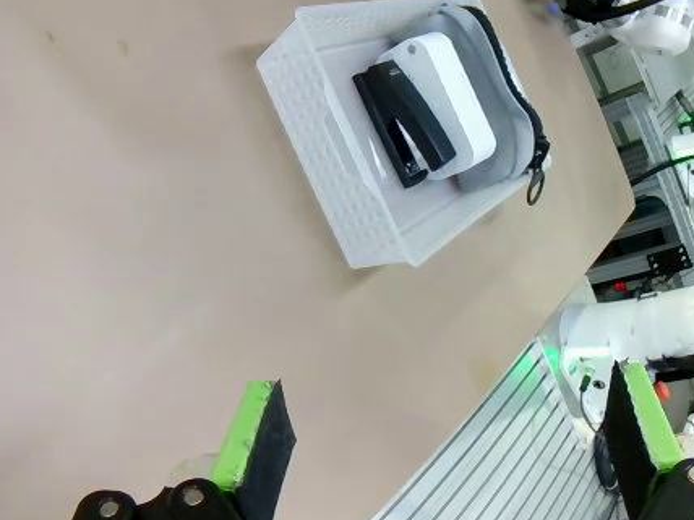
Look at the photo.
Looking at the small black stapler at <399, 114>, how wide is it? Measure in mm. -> 53 mm
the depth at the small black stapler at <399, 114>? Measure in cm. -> 53.6 cm
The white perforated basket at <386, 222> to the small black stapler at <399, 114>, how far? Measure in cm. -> 14.0 cm
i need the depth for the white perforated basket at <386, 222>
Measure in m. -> 0.436 m
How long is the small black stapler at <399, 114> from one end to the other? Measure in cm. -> 10.9 cm
